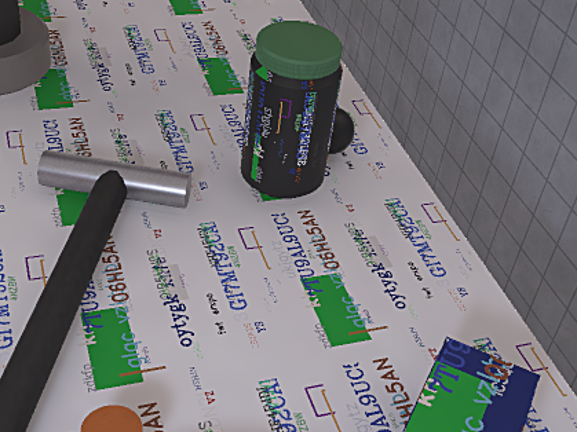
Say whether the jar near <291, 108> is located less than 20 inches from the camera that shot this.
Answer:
no
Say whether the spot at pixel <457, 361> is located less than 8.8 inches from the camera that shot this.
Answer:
no
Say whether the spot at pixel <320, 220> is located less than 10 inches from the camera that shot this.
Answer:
no
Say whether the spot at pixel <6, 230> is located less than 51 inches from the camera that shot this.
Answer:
yes
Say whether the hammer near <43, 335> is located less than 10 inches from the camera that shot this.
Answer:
no
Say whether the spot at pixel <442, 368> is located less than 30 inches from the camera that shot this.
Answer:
yes
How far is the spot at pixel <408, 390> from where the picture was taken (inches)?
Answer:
21.3 inches
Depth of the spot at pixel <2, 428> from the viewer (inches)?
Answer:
18.1 inches
